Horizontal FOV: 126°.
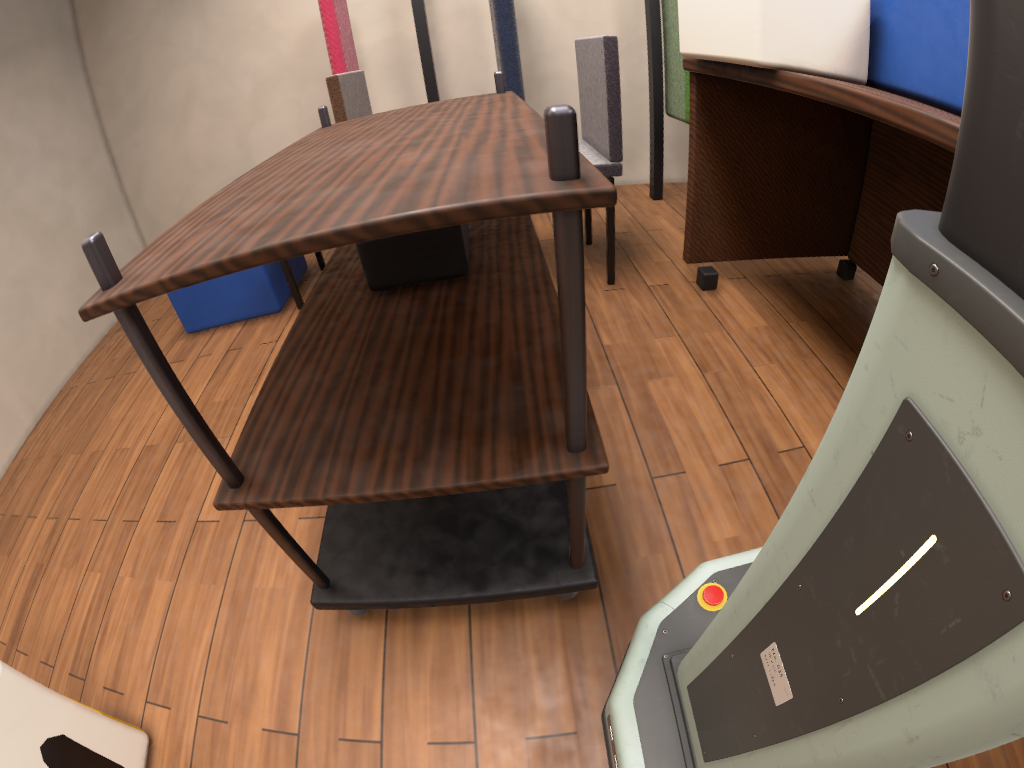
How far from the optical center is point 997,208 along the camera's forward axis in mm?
90

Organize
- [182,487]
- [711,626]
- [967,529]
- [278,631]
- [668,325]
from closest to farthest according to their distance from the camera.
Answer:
[967,529], [711,626], [278,631], [182,487], [668,325]

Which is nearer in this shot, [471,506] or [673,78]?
[471,506]

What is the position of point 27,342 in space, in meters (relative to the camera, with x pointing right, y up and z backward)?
(-2.665, 0.228, -1.549)

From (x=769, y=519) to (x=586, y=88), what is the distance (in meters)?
1.59

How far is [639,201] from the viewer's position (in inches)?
98.83

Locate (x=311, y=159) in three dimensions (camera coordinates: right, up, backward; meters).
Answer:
(-0.321, 0.360, -0.638)

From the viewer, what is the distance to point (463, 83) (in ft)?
7.54

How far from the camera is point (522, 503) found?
90.8 centimetres

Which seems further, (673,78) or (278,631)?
(673,78)

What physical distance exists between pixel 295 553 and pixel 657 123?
2575mm

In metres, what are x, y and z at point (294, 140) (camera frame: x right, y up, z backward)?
(-1.344, 1.505, -2.386)

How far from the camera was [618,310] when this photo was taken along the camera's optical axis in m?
1.64

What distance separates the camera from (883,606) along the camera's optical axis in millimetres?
152

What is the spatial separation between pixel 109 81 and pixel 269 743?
3721 millimetres

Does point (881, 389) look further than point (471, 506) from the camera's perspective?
No

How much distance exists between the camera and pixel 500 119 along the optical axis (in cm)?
65.7

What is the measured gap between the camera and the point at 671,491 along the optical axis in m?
1.04

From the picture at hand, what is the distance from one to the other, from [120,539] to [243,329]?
113.7 centimetres

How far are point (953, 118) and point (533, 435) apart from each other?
0.91 metres

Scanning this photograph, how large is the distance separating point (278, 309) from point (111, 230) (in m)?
1.87

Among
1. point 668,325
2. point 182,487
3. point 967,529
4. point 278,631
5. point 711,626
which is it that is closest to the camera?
point 967,529

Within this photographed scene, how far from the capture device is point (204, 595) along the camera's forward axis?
908 mm
